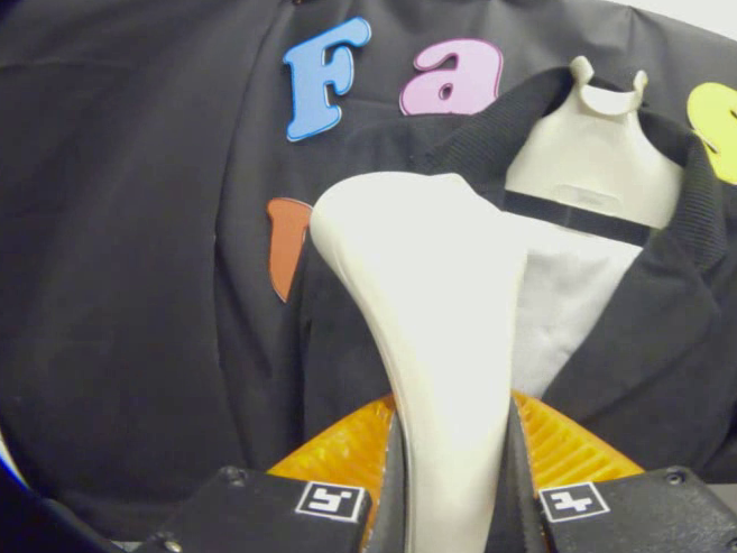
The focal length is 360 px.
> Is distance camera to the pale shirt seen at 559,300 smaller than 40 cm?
Yep.
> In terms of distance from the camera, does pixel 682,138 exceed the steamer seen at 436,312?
Yep.
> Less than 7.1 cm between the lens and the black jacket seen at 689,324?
Nope.
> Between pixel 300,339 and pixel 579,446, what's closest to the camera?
pixel 579,446
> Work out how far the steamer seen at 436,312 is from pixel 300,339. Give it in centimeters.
18.4
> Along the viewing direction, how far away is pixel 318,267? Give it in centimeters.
26.1
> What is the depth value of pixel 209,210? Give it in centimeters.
73.8
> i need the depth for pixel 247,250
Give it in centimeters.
80.4
